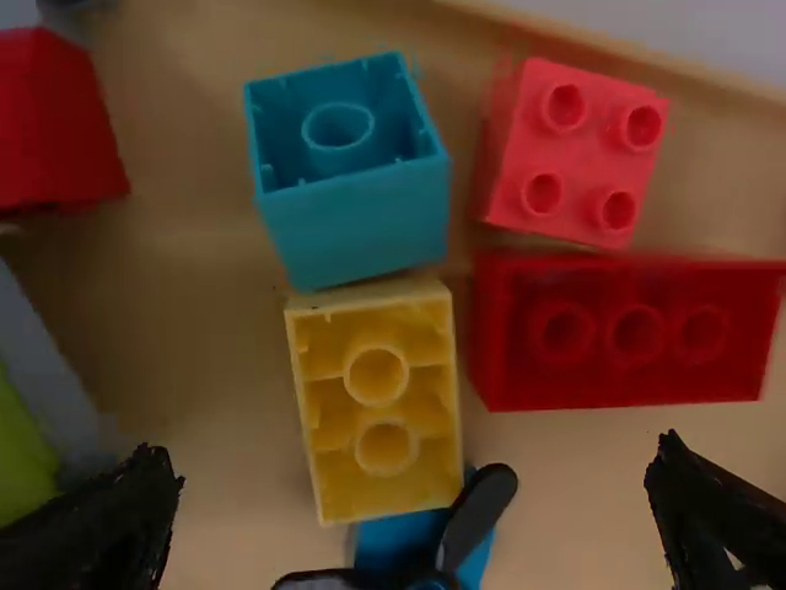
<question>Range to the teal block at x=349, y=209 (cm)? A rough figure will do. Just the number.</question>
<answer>9</answer>
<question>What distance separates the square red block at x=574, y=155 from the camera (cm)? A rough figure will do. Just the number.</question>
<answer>10</answer>
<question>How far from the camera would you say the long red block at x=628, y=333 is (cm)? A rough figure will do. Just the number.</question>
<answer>11</answer>
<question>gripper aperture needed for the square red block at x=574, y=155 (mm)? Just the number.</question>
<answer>36</answer>
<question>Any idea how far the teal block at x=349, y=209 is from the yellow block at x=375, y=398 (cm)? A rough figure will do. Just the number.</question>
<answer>4</answer>
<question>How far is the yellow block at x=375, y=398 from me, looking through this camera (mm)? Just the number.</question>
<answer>101</answer>
